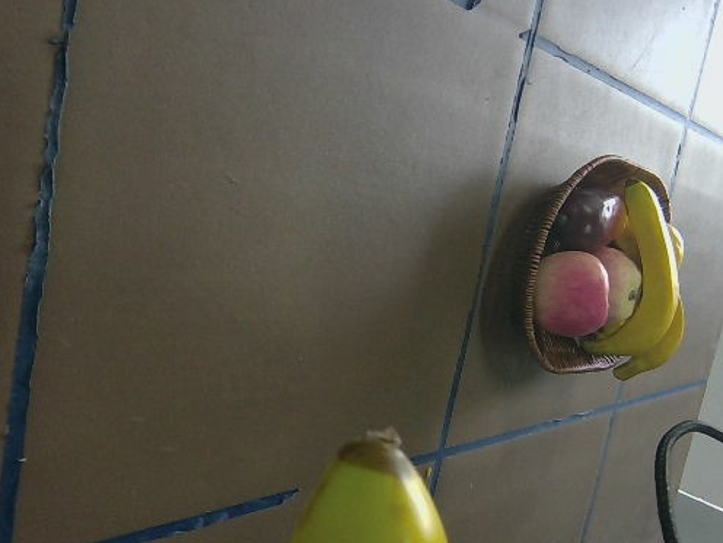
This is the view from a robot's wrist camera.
closer one (the basket located at x=557, y=190, the surface at x=375, y=234)	the surface at x=375, y=234
depth to the surface at x=222, y=515	47.1 centimetres
the surface at x=305, y=172 z distance from camera	45.5 centimetres
the surface at x=5, y=337 compared to the surface at x=190, y=219, nearer	the surface at x=5, y=337
depth at the surface at x=601, y=29	68.0 centimetres
